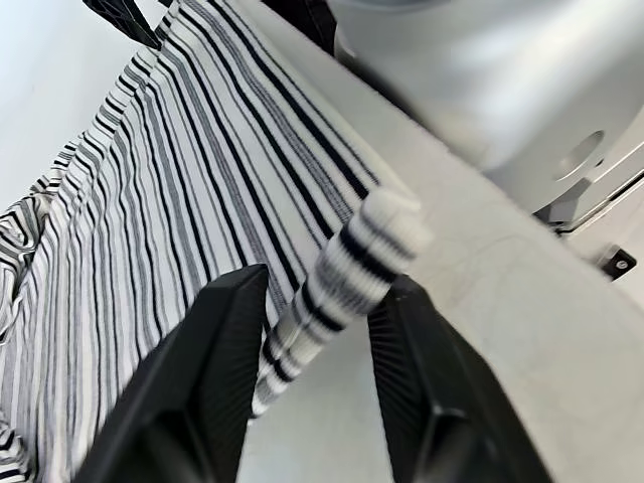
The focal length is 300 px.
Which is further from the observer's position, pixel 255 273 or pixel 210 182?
pixel 210 182

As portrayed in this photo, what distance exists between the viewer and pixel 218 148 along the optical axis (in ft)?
0.57

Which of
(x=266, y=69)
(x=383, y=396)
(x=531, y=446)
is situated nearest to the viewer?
(x=531, y=446)

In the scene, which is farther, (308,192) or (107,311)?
(107,311)

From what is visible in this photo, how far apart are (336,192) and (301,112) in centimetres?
4.7

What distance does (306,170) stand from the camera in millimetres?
122

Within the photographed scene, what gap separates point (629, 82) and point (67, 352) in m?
0.33

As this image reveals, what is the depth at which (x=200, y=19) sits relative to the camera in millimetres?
207

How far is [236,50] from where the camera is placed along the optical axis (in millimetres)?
173

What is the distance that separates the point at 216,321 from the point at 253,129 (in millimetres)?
119

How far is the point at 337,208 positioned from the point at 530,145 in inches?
3.57

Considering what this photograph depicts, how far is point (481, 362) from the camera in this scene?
6.2 cm

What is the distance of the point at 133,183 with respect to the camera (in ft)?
0.66

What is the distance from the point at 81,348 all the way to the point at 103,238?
7.2 cm

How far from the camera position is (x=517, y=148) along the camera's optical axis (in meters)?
0.12

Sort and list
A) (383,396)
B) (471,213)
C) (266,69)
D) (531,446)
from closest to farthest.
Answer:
(531,446)
(383,396)
(471,213)
(266,69)

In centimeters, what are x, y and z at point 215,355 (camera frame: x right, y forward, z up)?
(-2.1, 6.0, -1.9)

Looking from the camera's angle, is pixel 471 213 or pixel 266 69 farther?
pixel 266 69

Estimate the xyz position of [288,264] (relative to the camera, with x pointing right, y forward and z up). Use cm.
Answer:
(-1.3, 11.6, -0.2)

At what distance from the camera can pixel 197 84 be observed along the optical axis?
192 millimetres

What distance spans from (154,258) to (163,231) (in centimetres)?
2.7

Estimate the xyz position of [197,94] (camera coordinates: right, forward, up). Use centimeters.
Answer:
(-7.9, 19.2, 10.3)

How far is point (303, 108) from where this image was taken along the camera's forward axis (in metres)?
0.13
